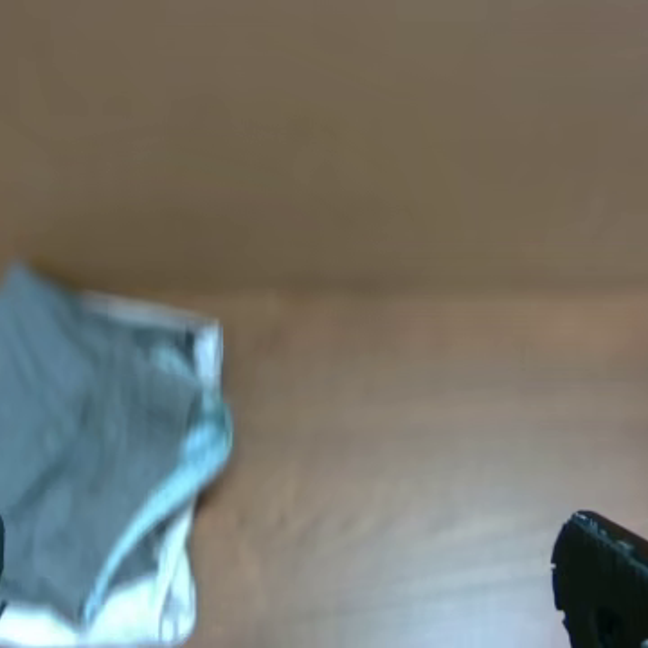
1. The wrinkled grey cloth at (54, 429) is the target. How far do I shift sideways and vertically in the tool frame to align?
left by 0.190 metres, down by 0.219 metres
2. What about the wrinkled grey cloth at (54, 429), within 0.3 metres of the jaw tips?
no
